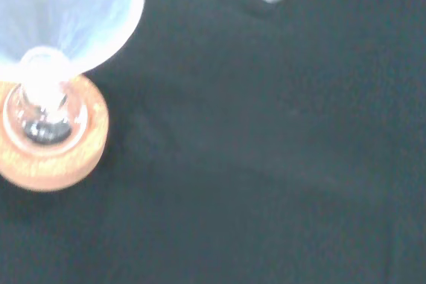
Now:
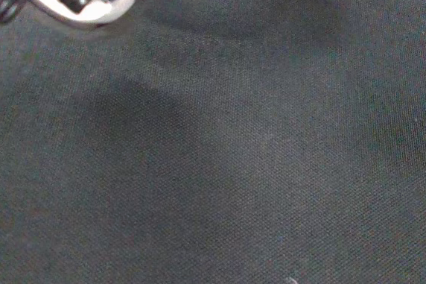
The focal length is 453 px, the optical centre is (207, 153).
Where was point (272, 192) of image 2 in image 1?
[280, 75]
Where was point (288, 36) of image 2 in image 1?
[293, 25]
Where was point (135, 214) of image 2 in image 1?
[237, 72]
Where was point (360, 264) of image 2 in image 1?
[304, 101]
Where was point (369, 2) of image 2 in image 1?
[325, 18]
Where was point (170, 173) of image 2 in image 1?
[249, 63]
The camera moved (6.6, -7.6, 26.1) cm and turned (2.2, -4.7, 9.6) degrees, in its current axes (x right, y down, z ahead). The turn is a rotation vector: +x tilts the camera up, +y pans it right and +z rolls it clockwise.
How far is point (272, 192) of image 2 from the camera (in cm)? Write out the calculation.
Same point in image 1: (280, 75)
Lens distortion: small
Without the rotation = (280, 75) rotated by (-2.2, 4.7, -9.6) degrees = (305, 77)
Shift in y = 77 − 192 = -115 px
Pixels from centre = 77 − 153 = -76 px
Depth = (focal length × move down − pixels from centre × move ahead) ÷ shift = (453 × (-7.6) − (-76) × 26.1) ÷ (-115) = (-3442.8 − (-1983.6)) ÷ (-115) = -1459.2 ÷ (-115) = 12.7 cm
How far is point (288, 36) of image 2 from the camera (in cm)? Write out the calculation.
Same point in image 1: (293, 25)
Lens distortion: small
Without the rotation = (293, 25) rotated by (-2.2, 4.7, -9.6) degrees = (309, 26)
Shift in x = 309 − 288 = 21 px
Pixels from centre = 309 − 207 = 102 px
Depth = (focal length × move right − pixels from centre × move ahead) ÷ shift = (453 × 6.6 − 102 × 26.1) ÷ 21 = (2989.8 − 2662.2) ÷ 21 = 327.6 ÷ 21 = 15.6 cm
